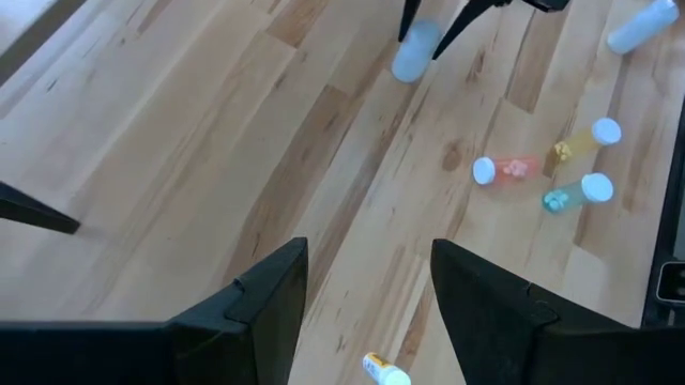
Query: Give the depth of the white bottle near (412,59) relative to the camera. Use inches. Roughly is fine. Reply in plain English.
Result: The distance from the camera to the white bottle near (412,59) is 14 in.
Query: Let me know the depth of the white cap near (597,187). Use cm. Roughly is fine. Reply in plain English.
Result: Seen from the camera, the white cap near (597,187) lies at a depth of 31 cm.
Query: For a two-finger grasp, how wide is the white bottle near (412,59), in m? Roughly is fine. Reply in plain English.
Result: The white bottle near (412,59) measures 0.03 m across.
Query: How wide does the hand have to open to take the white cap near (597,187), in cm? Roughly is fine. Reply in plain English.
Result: The width across the white cap near (597,187) works out to 3 cm.
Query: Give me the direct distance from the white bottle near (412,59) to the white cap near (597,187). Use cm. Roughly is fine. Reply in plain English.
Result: In the real scene, the white bottle near (412,59) and the white cap near (597,187) are separated by 21 cm, point to point.
